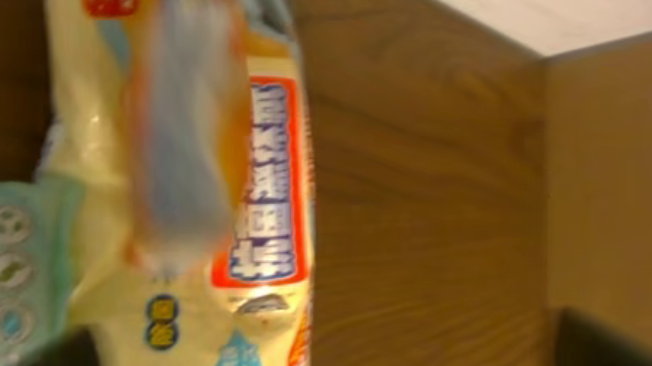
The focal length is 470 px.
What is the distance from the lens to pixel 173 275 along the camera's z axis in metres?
0.152

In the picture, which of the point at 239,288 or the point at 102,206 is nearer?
the point at 102,206

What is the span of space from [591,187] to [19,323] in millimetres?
486

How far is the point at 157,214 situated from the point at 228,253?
30 millimetres

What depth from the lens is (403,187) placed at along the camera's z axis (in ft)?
1.092

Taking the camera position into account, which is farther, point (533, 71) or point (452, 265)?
point (533, 71)

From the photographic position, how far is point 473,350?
386 millimetres

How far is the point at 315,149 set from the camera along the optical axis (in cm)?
27.8

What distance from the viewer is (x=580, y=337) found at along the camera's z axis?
0.081m

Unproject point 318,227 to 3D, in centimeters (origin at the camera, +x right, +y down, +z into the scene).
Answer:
(-0.5, 2.6, 27.8)

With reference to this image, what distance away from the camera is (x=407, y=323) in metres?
0.330

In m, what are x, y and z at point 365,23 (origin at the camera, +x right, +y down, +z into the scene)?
(0.026, -0.105, 0.312)

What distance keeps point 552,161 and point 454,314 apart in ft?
0.738

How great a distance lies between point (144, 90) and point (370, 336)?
0.737 feet

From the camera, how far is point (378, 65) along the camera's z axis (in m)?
0.320

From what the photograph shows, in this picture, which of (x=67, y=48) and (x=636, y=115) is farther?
(x=636, y=115)

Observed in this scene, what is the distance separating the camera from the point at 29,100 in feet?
0.584

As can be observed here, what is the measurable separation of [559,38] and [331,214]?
0.317 m

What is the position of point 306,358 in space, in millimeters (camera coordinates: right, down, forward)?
(-8, 74, 198)

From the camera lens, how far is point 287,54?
7.23 inches

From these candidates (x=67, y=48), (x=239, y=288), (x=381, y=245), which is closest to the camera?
(x=67, y=48)

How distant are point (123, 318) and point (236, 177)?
58 mm

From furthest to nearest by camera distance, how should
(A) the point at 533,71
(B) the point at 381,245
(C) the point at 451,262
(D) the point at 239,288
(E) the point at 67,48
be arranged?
(A) the point at 533,71 > (C) the point at 451,262 > (B) the point at 381,245 > (D) the point at 239,288 > (E) the point at 67,48
